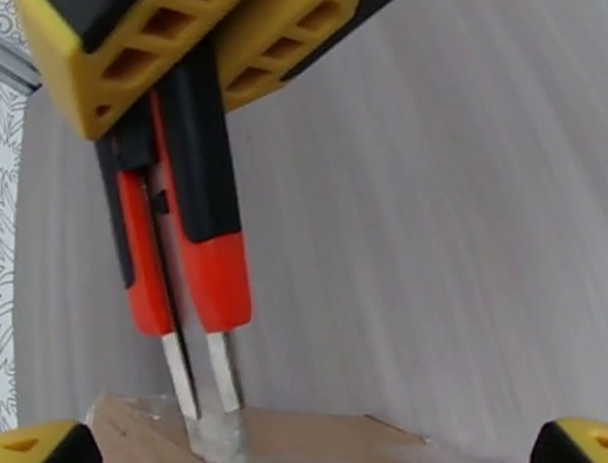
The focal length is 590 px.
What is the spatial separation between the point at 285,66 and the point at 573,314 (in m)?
0.186

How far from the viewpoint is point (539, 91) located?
0.281 metres

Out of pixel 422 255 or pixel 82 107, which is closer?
pixel 82 107

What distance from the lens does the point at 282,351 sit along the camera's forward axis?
319mm

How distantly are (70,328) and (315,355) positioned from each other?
22.3 cm

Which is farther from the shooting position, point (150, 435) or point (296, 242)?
point (296, 242)

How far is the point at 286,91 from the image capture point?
0.374 meters

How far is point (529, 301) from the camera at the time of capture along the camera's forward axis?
25.6cm

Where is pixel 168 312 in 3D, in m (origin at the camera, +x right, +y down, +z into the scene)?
(-0.030, 0.018, 0.126)

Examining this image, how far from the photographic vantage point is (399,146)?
0.318 metres

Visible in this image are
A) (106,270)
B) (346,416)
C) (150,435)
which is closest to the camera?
(150,435)

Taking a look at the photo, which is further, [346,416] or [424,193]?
[424,193]

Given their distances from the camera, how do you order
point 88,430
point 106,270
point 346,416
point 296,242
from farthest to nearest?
point 106,270, point 296,242, point 346,416, point 88,430

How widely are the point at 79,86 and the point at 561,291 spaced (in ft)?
0.740

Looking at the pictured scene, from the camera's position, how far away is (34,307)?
464 millimetres

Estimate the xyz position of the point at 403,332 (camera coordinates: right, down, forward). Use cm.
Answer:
(4.9, 5.0, 28.6)

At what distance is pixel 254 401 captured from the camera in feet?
1.046

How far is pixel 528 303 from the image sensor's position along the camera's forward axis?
25.6 cm

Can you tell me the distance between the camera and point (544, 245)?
25.9 cm

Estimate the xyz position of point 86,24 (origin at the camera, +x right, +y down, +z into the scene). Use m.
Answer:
(-0.035, -0.033, 0.085)

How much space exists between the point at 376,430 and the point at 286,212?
144 millimetres

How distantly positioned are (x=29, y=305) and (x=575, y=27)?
0.467 metres
